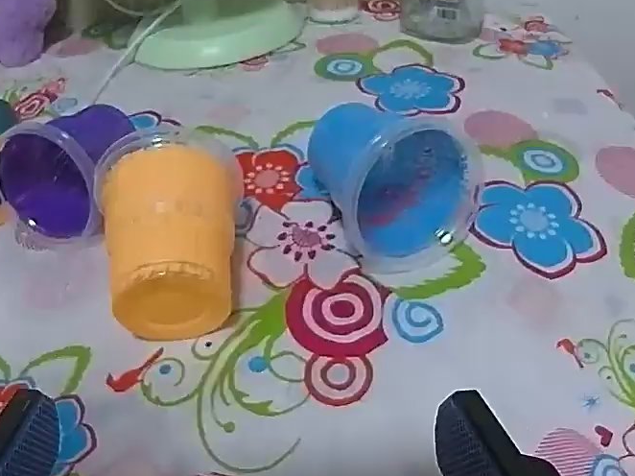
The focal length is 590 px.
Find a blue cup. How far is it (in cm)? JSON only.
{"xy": [396, 178], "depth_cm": 32.5}
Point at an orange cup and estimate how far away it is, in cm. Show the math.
Position in the image: (167, 186)
Endpoints: (105, 234), (234, 234)
Size in pixels = 234 - 105 = 129 px
Real size: about 6.0 cm
Distance = focal length * real size / size in pixels = 590 * 6.0 / 129 = 27.4 cm
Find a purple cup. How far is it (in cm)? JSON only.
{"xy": [45, 164], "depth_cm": 36.6}
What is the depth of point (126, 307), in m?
0.26
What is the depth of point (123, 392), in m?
0.26
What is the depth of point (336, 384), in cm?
24.6
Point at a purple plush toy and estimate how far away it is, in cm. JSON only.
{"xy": [2, 0], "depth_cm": 55.9}
